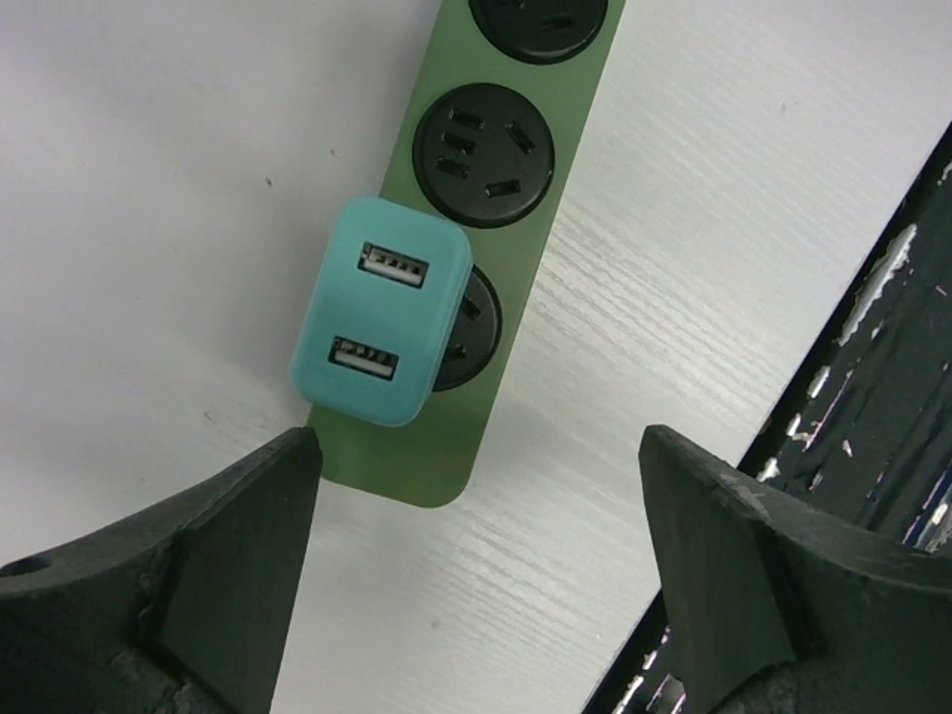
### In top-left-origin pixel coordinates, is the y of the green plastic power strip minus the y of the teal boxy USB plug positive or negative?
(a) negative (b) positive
(b) positive

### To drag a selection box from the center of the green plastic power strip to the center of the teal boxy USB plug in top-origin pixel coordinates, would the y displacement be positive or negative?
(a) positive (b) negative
(b) negative

